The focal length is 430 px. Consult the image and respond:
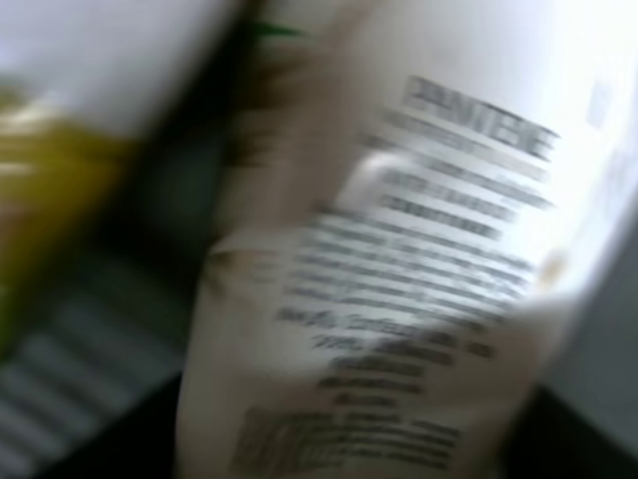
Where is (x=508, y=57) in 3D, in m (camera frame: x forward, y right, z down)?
(0.060, 0.027, -0.026)

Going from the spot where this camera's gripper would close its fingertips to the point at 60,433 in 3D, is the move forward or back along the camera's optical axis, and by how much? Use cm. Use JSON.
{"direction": "forward", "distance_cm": 1.8}

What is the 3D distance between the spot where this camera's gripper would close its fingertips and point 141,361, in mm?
47

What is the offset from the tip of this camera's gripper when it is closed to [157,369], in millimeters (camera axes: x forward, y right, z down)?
(9, -42, -3)

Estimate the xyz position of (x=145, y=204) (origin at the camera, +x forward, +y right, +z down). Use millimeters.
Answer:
(94, -37, -8)

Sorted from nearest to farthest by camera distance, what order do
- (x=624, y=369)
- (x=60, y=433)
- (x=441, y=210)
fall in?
(x=441, y=210) < (x=624, y=369) < (x=60, y=433)

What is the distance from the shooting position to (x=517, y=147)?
6.1 centimetres

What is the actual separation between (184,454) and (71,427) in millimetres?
67

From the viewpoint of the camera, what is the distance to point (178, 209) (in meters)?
0.093

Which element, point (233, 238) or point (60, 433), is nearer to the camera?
point (233, 238)

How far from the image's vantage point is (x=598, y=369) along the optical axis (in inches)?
3.49

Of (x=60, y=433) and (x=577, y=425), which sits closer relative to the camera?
(x=577, y=425)

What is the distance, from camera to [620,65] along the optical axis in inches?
2.63

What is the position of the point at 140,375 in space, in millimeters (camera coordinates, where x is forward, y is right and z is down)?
(105, -43, 33)

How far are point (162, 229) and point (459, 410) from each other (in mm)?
69

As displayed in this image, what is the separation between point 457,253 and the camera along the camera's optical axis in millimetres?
60

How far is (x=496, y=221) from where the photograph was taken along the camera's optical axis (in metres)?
0.061

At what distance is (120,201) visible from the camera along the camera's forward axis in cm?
9.4

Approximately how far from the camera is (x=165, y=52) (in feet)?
0.255

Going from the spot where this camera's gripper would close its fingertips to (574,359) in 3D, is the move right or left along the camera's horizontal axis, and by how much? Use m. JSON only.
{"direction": "right", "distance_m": 0.051}

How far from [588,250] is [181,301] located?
0.082 m

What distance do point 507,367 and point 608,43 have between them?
5.3 centimetres

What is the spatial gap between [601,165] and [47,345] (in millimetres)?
123

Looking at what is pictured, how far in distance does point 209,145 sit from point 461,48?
52 mm

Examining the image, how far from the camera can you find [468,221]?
0.060 m

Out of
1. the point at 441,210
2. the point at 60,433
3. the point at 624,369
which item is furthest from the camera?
the point at 60,433
